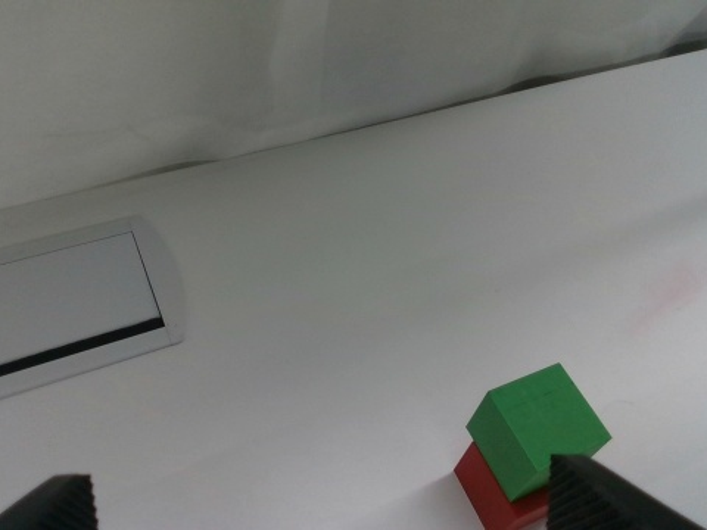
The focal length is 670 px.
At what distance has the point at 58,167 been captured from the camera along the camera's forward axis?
1.598 ft

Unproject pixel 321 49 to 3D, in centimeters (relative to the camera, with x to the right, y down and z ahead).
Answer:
(-2.4, -16.6, 51.4)

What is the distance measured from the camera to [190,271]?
49.8 centimetres

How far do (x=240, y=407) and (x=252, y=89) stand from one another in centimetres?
24.0

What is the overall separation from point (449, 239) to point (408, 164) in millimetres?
80

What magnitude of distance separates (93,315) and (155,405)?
0.276 ft

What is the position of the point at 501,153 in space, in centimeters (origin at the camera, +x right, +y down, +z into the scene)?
(12.5, -9.4, 56.5)

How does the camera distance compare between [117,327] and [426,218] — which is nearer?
[117,327]

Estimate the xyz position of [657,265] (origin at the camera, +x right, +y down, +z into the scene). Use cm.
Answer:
(23.2, 0.1, 51.3)

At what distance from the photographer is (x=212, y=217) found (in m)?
0.524

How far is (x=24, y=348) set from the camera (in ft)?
1.497

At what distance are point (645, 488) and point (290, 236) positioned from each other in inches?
11.85

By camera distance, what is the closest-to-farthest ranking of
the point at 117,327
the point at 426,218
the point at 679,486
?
the point at 679,486 → the point at 117,327 → the point at 426,218

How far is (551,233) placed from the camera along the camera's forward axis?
0.525 m

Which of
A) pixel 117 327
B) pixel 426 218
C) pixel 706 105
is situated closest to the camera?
pixel 117 327

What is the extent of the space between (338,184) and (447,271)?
0.117 metres

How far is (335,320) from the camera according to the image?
481mm

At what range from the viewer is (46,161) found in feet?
1.568

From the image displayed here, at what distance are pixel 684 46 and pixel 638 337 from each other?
1.266 feet

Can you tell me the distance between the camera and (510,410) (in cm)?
32.3

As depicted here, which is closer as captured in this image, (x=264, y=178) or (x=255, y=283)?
(x=255, y=283)

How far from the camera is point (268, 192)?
539 mm

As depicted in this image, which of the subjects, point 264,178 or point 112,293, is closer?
point 112,293
